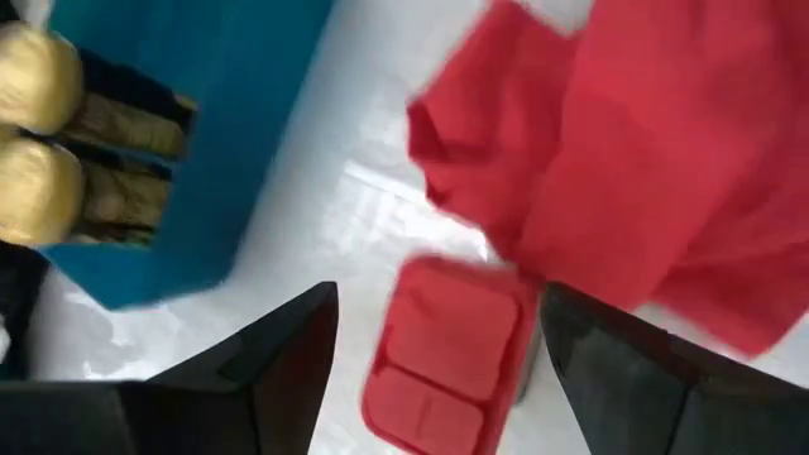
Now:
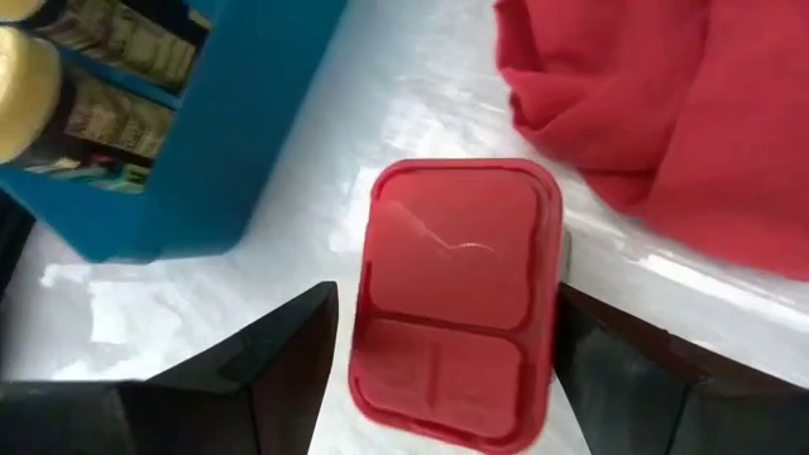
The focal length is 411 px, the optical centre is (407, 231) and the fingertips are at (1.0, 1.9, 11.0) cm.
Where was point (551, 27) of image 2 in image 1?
[450, 125]
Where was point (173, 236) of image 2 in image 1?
[172, 280]
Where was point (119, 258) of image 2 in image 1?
[132, 304]
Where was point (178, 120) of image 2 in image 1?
[174, 193]
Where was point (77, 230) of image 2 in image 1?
[97, 285]
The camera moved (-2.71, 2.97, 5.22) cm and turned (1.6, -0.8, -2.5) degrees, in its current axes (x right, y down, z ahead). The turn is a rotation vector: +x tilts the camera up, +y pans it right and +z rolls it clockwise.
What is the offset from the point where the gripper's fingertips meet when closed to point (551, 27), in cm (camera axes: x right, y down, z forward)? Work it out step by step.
In image 1: (450, 125)
Lens distortion: small
Corrected for the turn = (450, 125) rotated by (-1.6, 0.8, 2.5) degrees = (460, 139)
Shift in y = 139 - 27 = 112 px
Pixels from centre = 139 - 231 = -92 px
Depth = (focal length · move down - pixels from centre · move ahead) / shift = (411 · 2.97 - (-92) · 5.22) / 112 = (1220.67 - (-480.24)) / 112 = 1700.91 / 112 = 15.2 cm
Right of the camera = (x - centre x) · depth / focal length = (551 - 407) · 15.2 / 411 = 5.3 cm
Down from the camera = (y - centre y) · depth / focal length = (27 - 231) · 15.2 / 411 = -7.5 cm
From the fingertips = (right, down, depth) - fingertips = (5.3, -7.5, 15.2) - (1.0, 1.9, 11.0) = (4.3, -9.4, 4.2) cm
Between the fingers? no
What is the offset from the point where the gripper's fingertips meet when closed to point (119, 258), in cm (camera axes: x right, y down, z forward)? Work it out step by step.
In image 1: (132, 304)
Lens distortion: small
Corrected for the turn = (132, 304) rotated by (-1.6, 0.8, 2.5) degrees = (136, 303)
Shift in y = 303 - 258 = 45 px
Pixels from centre = 303 - 231 = 72 px
Depth = (focal length · move down - pixels from centre · move ahead) / shift = (411 · 2.97 - 72 · 5.22) / 45 = (1220.67 - 375.84) / 45 = 844.83 / 45 = 18.8 cm
Right of the camera = (x - centre x) · depth / focal length = (119 - 407) · 18.8 / 411 = -13.2 cm
Down from the camera = (y - centre y) · depth / focal length = (258 - 231) · 18.8 / 411 = 1.2 cm
From the fingertips = (right, down, depth) - fingertips = (-13.2, 1.2, 18.8) - (1.0, 1.9, 11.0) = (-14.2, -0.7, 7.8) cm
Between the fingers? no
